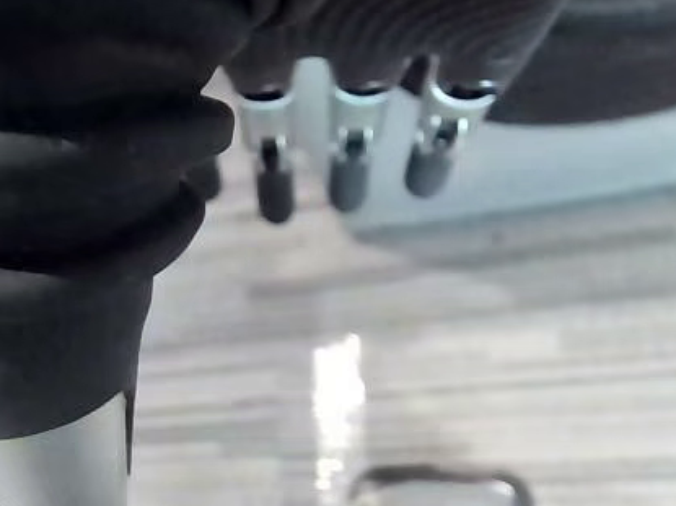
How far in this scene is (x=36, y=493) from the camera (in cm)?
7.1

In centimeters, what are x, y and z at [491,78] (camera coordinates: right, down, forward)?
(3.2, -3.6, 10.5)

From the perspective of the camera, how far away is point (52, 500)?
0.07 m

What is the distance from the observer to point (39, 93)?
0.04m

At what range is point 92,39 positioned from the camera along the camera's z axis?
0.04m

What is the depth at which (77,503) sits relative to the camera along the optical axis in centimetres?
7.5

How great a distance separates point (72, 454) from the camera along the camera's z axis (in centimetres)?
7.1

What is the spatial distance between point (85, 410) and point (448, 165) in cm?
17.8

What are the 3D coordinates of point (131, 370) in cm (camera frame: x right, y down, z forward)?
(-3.1, 1.7, 7.2)

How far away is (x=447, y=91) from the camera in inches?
4.59

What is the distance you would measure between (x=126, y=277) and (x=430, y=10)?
6.2 centimetres

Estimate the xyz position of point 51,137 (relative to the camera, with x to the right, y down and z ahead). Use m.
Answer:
(-0.026, -0.010, 0.044)

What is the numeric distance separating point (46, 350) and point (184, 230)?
2.4 centimetres

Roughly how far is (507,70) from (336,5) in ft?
0.13

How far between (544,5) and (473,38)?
0.049 ft

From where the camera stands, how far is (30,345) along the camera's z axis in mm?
58

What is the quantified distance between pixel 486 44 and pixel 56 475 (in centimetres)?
9.8

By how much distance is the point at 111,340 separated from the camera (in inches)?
2.51
